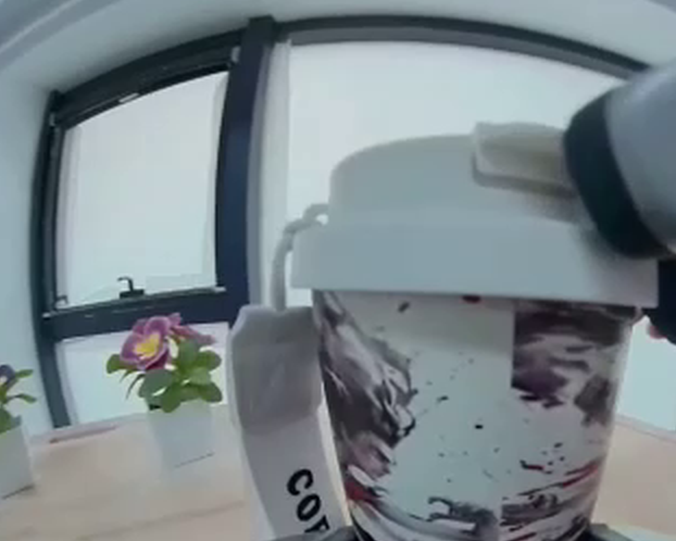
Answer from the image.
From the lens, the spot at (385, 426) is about 6.4 centimeters away.
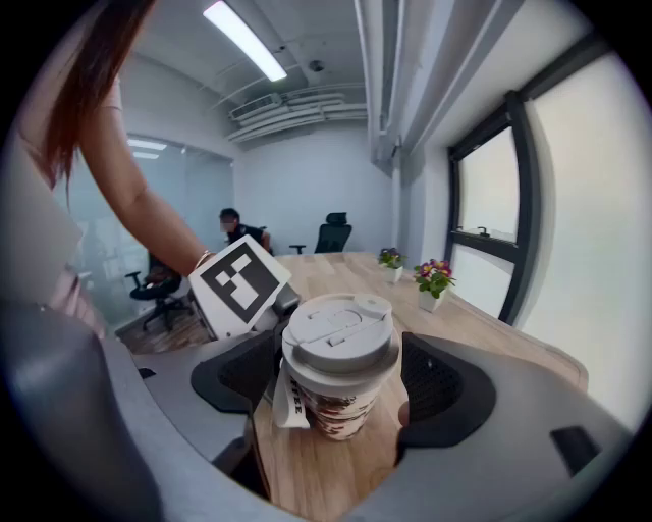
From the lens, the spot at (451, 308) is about 41.2 centimeters away.
